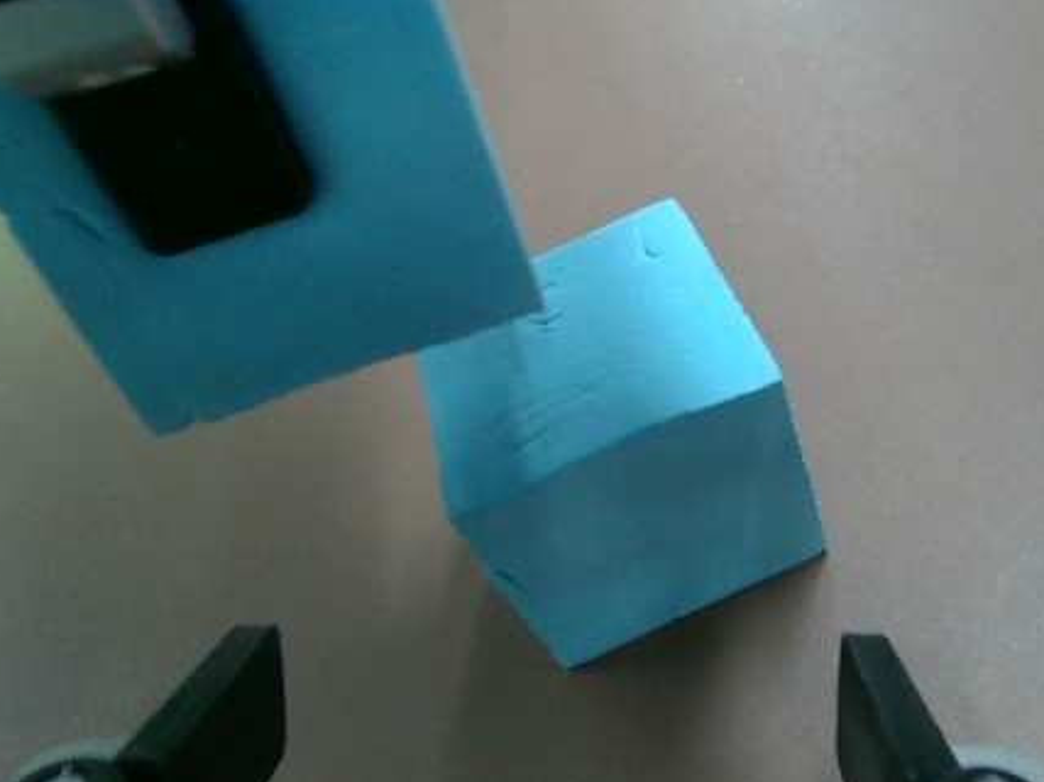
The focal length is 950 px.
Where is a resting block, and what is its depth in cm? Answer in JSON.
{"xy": [627, 428], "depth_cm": 16.7}
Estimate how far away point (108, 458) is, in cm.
29.7
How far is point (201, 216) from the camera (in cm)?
12.0
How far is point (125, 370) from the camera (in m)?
0.137
